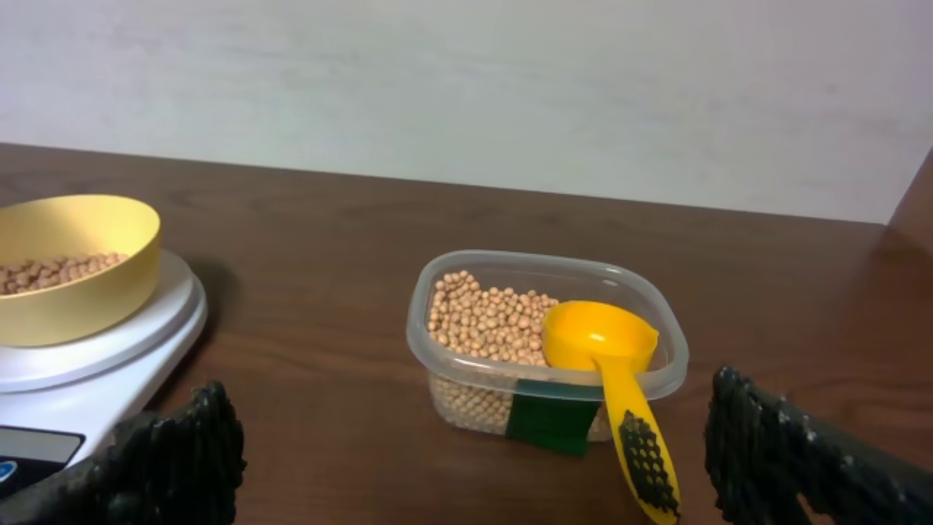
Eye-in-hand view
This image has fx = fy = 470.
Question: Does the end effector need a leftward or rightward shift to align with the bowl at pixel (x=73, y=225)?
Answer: Left

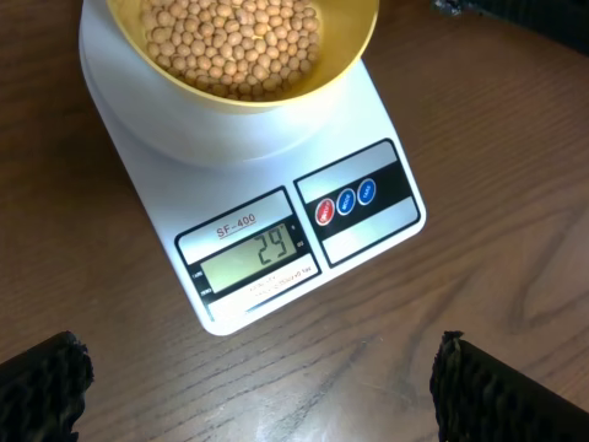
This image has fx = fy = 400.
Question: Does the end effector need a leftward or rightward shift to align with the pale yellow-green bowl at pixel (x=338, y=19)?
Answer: Right

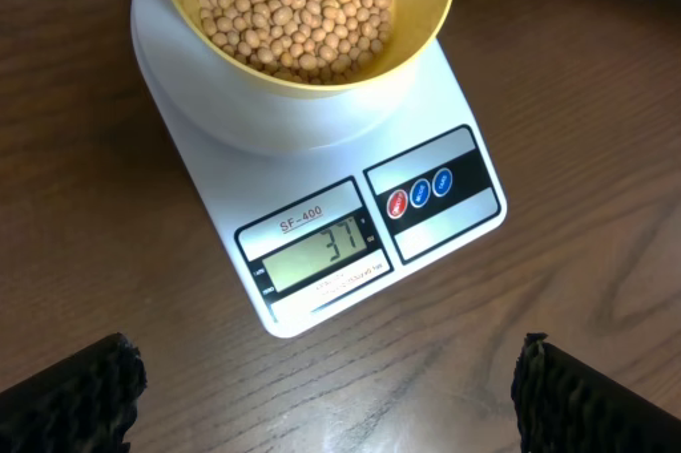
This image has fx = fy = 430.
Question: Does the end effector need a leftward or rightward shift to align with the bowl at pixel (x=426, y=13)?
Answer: Right

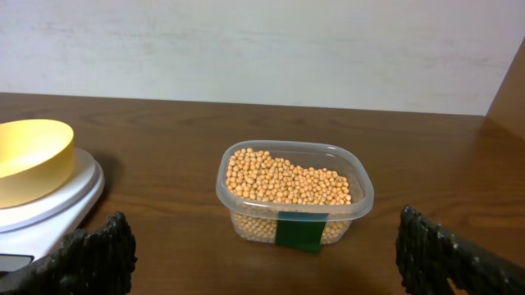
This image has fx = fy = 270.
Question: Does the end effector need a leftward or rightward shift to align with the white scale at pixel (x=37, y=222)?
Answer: Left

